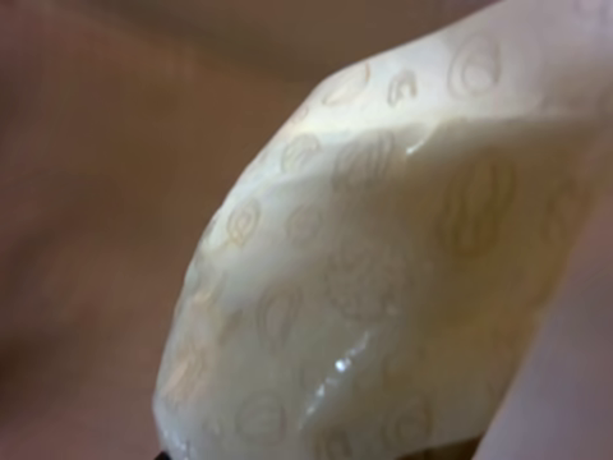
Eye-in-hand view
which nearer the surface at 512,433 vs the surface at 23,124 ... surface at 512,433
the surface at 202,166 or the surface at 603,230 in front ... surface at 603,230
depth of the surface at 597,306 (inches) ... 11
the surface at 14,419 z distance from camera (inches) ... 12
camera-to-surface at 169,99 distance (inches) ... 17
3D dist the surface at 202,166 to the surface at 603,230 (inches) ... 13
